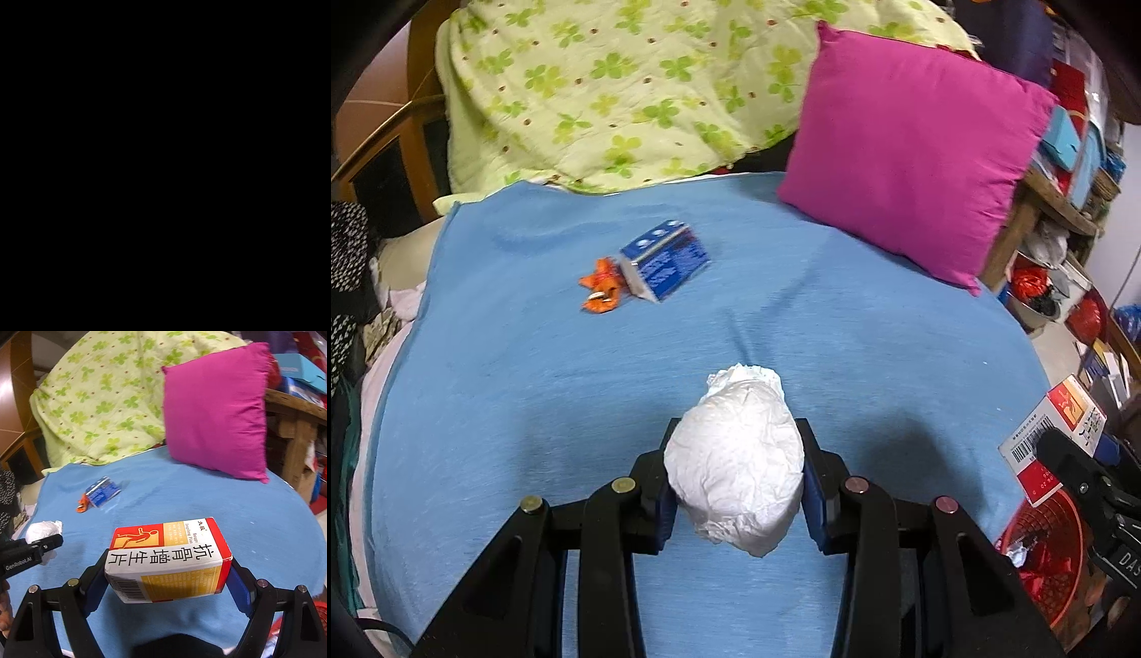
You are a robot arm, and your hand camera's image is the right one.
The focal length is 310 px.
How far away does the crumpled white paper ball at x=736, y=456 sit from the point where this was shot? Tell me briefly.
I'd say 3.2 inches.
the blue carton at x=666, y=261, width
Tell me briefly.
Looks like 3.8 inches.
